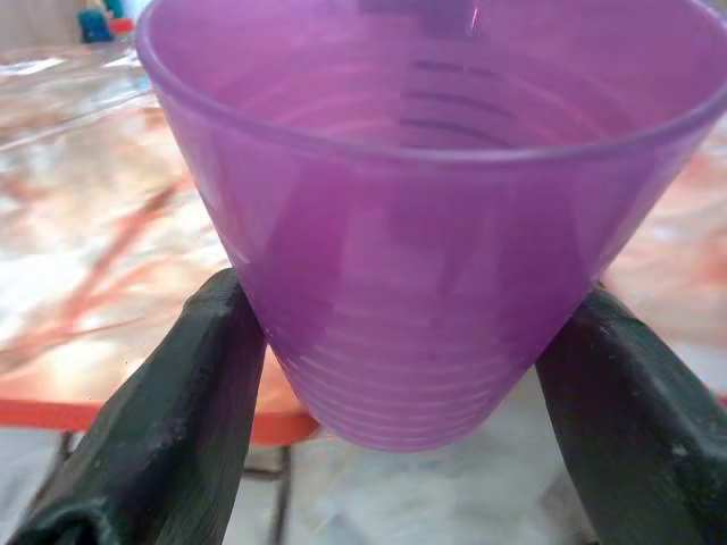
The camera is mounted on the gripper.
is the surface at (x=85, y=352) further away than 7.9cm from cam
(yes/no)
yes
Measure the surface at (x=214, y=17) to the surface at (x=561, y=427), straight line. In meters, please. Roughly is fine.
0.08m
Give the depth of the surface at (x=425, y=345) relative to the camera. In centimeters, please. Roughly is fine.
6cm
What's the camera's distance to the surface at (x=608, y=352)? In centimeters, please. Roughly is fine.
7cm
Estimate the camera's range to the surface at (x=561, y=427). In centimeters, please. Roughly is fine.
8cm
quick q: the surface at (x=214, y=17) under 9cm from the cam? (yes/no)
yes
